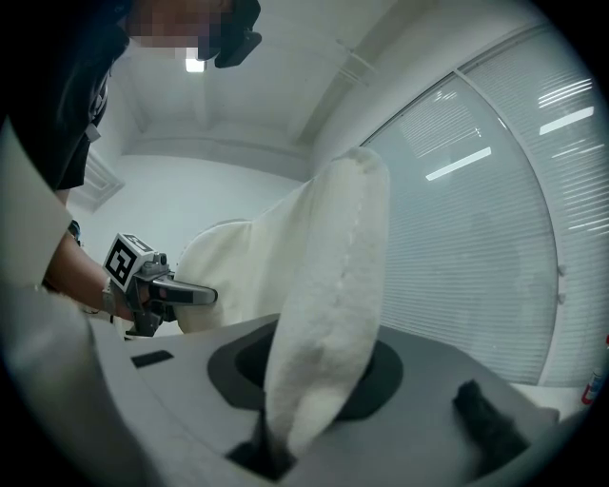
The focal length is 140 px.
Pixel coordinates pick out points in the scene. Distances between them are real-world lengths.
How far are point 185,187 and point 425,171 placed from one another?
7.881 ft

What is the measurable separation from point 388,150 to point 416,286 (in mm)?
974

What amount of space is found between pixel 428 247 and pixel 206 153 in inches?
109.79

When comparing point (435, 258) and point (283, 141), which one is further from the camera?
point (283, 141)

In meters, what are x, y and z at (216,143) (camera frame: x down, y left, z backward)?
(-1.571, 1.406, -1.791)

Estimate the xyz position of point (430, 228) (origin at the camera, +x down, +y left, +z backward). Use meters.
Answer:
(-0.072, -0.661, -0.617)

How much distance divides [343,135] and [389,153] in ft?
2.730

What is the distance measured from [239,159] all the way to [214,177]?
1.782 ft

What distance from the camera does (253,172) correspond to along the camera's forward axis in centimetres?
183.2

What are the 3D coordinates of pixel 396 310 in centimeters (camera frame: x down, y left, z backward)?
(41.3, -54.9, -73.8)

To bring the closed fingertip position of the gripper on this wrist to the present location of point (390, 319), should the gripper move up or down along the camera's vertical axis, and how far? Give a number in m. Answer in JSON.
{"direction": "down", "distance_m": 0.426}

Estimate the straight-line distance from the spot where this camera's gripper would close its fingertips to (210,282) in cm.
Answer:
15.6

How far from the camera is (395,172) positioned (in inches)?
33.39

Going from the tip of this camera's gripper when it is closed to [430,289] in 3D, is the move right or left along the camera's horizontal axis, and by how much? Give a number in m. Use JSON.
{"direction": "right", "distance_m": 0.642}

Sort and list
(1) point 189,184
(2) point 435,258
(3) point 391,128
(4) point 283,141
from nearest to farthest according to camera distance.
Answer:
1. (2) point 435,258
2. (3) point 391,128
3. (1) point 189,184
4. (4) point 283,141

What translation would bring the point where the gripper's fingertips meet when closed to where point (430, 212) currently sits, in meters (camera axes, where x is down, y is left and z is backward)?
(-0.213, -0.678, -0.514)

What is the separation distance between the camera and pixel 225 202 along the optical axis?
164.4 centimetres

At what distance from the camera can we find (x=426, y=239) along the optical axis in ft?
2.081

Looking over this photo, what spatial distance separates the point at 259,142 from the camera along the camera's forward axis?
6.756 ft

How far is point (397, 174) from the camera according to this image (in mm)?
833

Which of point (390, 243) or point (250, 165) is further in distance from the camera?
point (250, 165)

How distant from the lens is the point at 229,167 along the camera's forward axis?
67.54 inches

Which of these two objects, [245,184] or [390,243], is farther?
[245,184]

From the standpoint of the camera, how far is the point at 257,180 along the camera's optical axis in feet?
6.024

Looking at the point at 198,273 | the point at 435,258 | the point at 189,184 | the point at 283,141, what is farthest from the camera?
the point at 283,141

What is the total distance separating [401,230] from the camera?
79.2cm

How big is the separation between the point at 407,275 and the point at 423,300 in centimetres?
16.6
